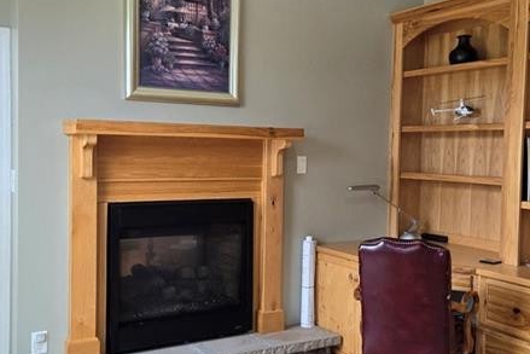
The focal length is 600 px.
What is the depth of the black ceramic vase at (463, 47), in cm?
405.9
